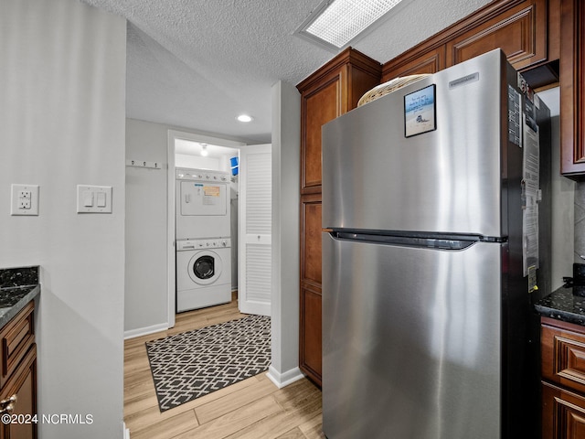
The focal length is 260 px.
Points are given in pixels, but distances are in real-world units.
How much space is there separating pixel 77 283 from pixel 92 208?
363 mm

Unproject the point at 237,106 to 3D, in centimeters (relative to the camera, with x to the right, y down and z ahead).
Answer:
(-54, -110, 257)

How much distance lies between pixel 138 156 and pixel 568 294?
138 inches

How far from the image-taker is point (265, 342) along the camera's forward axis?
267 centimetres

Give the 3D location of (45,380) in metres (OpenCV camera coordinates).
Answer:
(-1.12, 0.73, 1.20)

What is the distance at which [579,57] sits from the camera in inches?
39.8

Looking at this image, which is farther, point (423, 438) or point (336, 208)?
point (336, 208)

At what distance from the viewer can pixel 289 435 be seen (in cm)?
153

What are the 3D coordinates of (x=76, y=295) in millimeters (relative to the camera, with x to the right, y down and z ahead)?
(-1040, 367, 1269)

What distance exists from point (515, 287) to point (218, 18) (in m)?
1.76

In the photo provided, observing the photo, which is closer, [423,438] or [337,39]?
[423,438]

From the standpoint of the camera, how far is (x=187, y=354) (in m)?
2.44

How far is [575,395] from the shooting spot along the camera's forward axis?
0.83 metres

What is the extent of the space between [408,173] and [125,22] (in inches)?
63.9

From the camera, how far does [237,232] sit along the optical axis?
4.75 meters

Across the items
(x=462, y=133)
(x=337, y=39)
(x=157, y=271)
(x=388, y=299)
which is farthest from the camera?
(x=157, y=271)

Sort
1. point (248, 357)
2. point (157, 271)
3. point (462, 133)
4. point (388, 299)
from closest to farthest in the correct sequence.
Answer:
point (462, 133), point (388, 299), point (248, 357), point (157, 271)

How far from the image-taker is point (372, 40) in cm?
154

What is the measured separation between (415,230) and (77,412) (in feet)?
5.70

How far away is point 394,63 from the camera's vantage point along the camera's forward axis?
171 centimetres

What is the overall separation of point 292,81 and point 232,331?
2.56 m

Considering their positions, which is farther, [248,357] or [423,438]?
[248,357]

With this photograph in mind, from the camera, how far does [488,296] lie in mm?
776
